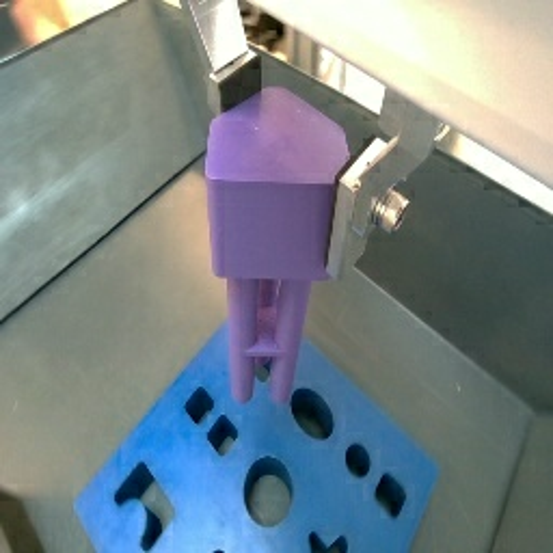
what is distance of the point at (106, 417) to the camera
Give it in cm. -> 37.3 cm.
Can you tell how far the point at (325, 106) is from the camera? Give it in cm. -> 41.3 cm.
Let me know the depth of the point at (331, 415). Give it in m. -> 0.325 m.
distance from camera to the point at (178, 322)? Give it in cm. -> 43.0 cm.
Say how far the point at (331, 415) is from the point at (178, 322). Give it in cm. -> 21.3 cm.
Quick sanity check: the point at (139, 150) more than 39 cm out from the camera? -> Yes.
